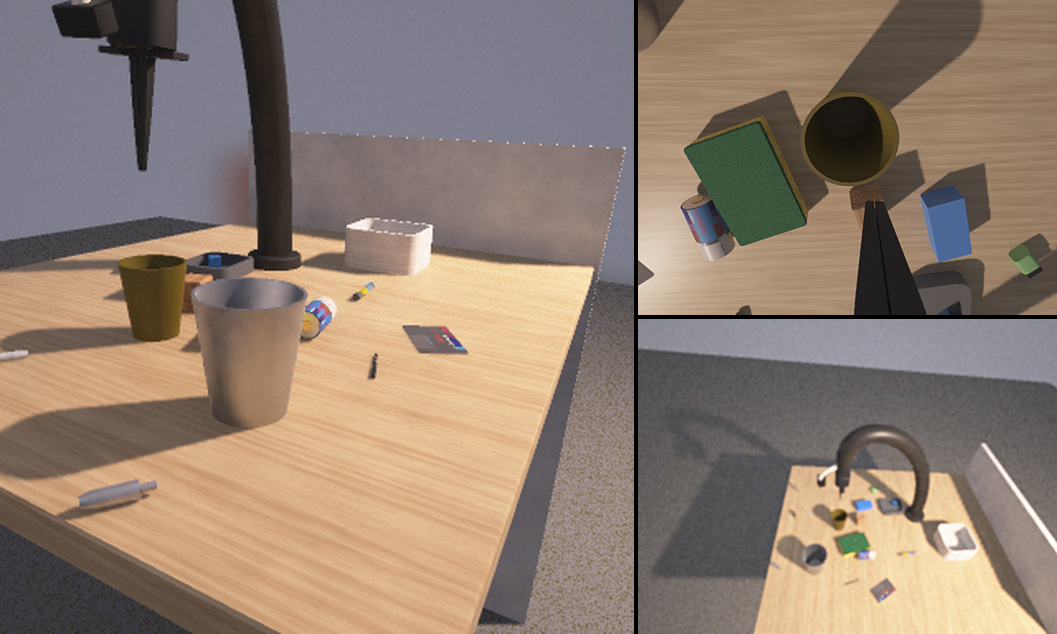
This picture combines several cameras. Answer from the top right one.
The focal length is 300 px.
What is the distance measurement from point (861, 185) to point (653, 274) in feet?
0.851

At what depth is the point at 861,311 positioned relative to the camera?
0.239ft

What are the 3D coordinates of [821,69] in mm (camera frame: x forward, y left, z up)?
(272, 24, 79)

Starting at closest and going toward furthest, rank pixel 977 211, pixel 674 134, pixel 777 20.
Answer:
pixel 777 20 < pixel 674 134 < pixel 977 211

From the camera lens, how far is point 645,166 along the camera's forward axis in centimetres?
29.7

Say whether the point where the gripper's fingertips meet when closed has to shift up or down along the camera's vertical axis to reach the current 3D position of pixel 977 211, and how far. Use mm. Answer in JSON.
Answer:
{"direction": "down", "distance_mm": 42}

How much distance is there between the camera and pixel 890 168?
31.3 centimetres

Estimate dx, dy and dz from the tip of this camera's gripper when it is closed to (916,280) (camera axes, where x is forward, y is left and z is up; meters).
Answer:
(0.234, -0.071, -0.127)

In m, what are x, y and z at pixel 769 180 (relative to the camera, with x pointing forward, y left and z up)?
(0.282, 0.072, -0.021)

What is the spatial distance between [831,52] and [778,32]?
48mm

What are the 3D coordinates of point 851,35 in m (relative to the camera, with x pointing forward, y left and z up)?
(0.263, -0.003, 0.106)

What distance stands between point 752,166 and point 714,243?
9.1cm

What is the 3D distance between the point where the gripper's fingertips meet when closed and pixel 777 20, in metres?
0.200

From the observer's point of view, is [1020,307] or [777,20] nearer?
[777,20]

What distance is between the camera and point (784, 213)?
29.7cm

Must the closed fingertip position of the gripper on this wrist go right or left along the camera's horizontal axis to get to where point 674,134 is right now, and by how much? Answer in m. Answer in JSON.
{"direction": "left", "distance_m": 0.176}

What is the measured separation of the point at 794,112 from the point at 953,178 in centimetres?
17.9

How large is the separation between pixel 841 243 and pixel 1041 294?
0.275 m

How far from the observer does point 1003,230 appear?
35.0cm

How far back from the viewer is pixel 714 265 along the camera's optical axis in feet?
1.134

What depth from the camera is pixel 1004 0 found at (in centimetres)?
26.0

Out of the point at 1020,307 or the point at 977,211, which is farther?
the point at 1020,307

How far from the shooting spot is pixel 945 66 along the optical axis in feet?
0.911

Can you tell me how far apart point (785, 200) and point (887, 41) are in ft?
0.569

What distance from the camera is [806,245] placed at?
343mm

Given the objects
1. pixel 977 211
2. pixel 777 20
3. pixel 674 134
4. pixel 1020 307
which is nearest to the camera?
pixel 777 20
